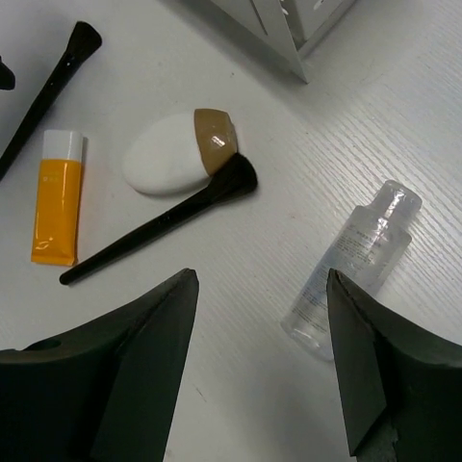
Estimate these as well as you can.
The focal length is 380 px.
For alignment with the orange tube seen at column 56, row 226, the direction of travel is left.
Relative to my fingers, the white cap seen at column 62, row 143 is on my left.
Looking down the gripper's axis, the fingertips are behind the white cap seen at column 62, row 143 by 18.3 cm.
